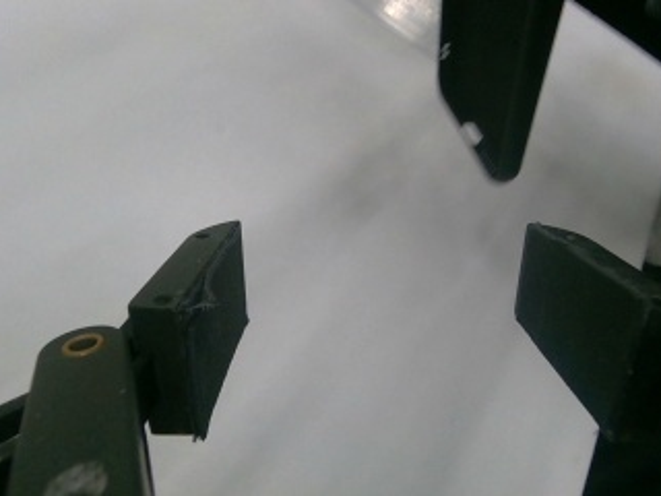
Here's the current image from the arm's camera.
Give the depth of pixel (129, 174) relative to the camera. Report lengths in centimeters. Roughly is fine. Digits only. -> 21
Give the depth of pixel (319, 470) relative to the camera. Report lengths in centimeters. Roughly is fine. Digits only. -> 18
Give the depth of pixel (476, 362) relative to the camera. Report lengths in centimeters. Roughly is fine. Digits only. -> 22
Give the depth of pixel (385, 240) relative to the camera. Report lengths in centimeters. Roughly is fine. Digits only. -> 24
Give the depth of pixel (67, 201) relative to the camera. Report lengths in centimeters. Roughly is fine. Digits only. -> 20
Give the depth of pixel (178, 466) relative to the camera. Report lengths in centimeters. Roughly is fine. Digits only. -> 16
